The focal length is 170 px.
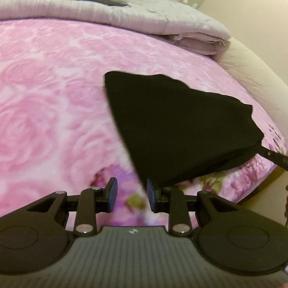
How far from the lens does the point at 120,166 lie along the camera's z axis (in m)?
0.200

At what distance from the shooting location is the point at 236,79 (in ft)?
3.019

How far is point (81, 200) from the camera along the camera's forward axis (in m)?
0.084

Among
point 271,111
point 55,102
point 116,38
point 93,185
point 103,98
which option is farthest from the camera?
point 271,111

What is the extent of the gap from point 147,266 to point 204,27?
3.619 ft

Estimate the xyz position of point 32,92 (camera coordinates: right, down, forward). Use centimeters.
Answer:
(-17.9, -8.5, 21.5)

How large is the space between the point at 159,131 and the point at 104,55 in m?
0.304

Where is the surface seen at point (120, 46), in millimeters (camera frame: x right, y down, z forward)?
(-75, -331, 492)

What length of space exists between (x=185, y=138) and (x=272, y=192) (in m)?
0.912

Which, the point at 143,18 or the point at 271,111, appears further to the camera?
the point at 271,111

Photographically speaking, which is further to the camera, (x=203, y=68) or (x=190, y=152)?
(x=203, y=68)

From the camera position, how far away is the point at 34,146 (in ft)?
0.537

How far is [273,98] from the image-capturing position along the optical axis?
783 mm

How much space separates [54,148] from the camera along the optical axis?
0.572 ft

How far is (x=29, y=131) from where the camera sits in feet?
0.564

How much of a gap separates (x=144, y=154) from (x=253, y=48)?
1.328 metres

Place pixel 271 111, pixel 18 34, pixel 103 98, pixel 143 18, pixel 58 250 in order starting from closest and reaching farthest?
pixel 58 250
pixel 103 98
pixel 18 34
pixel 143 18
pixel 271 111

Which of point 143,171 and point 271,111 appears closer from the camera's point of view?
point 143,171

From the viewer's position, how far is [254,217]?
61 millimetres

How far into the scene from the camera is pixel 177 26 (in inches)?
29.12

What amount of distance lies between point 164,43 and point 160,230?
2.897ft

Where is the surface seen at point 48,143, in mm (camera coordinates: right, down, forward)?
(-114, -1, 176)

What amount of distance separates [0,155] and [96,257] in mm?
172
